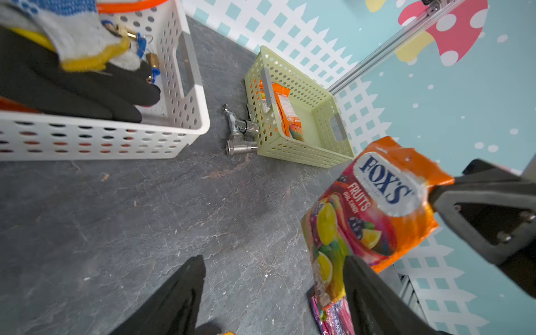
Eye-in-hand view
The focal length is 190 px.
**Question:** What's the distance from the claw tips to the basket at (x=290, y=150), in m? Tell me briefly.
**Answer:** It's 0.292 m.

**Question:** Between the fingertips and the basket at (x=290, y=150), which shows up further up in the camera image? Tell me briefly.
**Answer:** The basket at (x=290, y=150) is further up in the camera image.

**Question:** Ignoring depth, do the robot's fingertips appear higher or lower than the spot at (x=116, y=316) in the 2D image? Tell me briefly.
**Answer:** The robot's fingertips are higher in the 2D image.

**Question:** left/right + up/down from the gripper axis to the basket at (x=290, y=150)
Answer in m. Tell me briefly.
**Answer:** Move 0.039 m to the right and 0.062 m down.

